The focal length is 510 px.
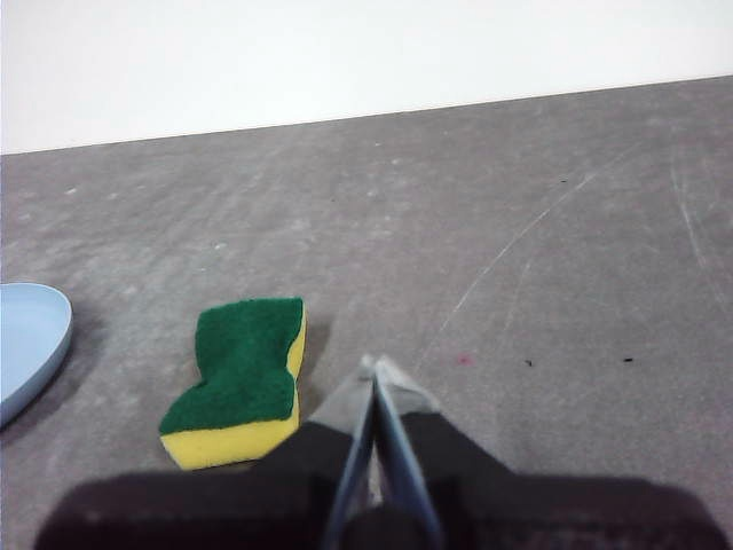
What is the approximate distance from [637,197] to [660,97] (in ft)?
0.929

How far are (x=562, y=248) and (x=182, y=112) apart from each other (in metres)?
0.629

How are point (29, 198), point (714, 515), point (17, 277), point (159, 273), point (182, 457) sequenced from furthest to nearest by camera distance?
point (29, 198) > point (17, 277) > point (159, 273) > point (182, 457) > point (714, 515)

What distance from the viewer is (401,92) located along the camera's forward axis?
2.412ft

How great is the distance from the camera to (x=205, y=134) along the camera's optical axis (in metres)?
0.795

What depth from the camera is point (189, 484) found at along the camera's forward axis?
5.6 centimetres

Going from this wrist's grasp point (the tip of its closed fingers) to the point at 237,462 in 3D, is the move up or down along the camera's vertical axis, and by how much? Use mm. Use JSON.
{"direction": "down", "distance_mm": 72}

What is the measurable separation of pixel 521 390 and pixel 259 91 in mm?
628

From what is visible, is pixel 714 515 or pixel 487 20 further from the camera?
pixel 487 20

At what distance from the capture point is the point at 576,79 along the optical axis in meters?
0.701

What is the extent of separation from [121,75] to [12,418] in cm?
61.0

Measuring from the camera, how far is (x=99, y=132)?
818 millimetres

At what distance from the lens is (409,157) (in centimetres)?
59.3

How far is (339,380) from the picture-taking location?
0.309 m

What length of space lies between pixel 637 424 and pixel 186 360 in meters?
0.271

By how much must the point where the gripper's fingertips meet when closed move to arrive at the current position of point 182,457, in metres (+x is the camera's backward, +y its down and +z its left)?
(-0.126, 0.067, 0.097)

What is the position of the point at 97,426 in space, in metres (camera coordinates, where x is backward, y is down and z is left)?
(-0.305, 0.090, 0.163)

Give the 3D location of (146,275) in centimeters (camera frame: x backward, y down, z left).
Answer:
(-44.9, 0.2, 19.9)

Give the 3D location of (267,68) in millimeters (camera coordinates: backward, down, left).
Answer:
(-736, -292, 154)

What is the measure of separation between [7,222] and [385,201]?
44.5cm

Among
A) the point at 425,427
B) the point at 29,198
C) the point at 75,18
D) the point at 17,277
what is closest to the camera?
the point at 425,427

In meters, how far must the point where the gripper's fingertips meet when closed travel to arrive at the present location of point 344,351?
0.199

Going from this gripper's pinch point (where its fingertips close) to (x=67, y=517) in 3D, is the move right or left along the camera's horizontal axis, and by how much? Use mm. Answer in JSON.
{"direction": "left", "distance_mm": 31}

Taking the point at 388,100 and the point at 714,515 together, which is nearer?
the point at 714,515

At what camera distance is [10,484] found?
0.911ft

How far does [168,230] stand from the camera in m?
0.518

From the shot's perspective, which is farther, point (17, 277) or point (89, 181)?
point (89, 181)
